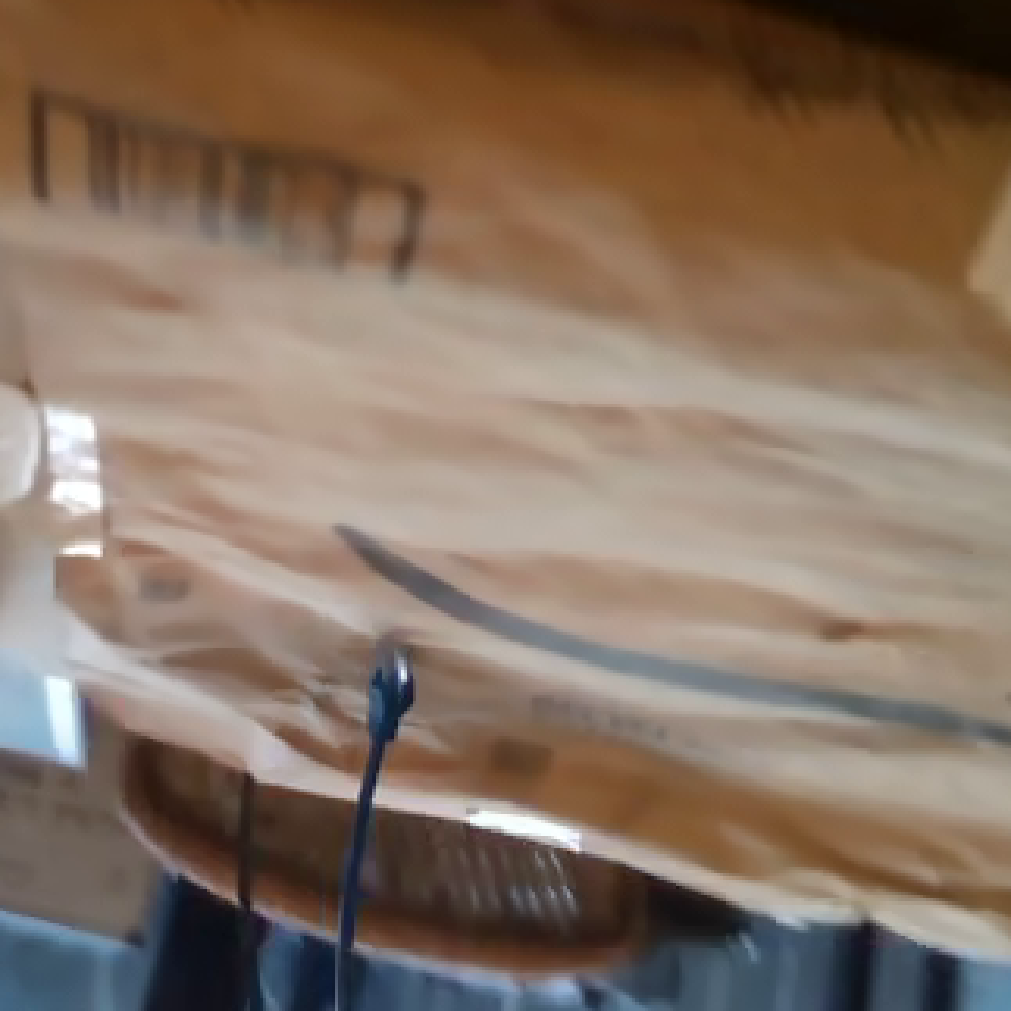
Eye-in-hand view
how long the barcode at [298, 205] is? Use centimetres. Round it.

about 8 cm

